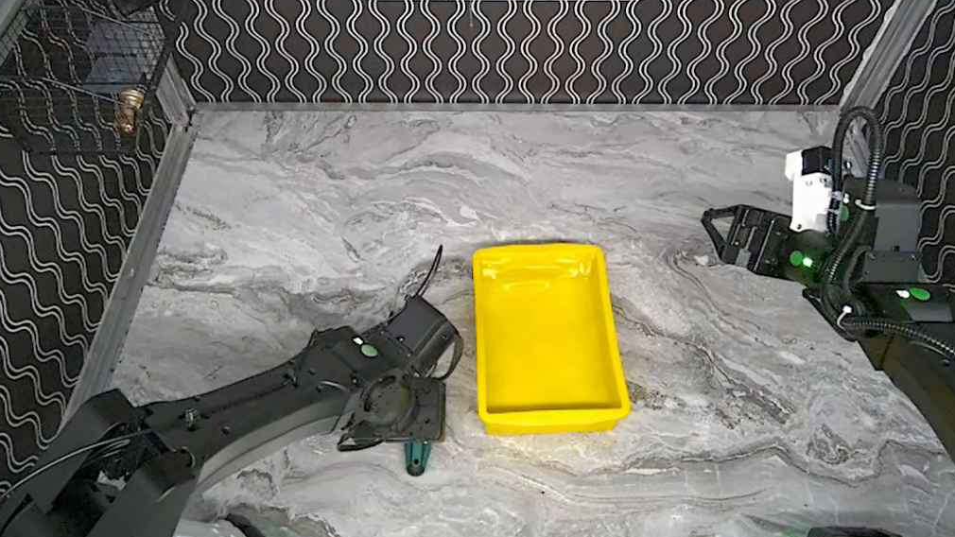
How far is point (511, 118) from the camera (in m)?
1.216
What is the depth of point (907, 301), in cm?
59.5
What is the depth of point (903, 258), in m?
0.628
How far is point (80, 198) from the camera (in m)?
0.975
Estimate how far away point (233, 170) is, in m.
1.153
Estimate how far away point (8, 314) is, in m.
0.815
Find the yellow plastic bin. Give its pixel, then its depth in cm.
(547, 343), 93.5 cm
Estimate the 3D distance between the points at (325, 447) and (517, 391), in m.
0.250
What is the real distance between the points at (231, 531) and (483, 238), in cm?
53.5
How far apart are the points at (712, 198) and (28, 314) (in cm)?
96.8
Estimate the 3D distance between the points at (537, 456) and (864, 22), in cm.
85.0
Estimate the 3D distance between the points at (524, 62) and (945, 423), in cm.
82.8
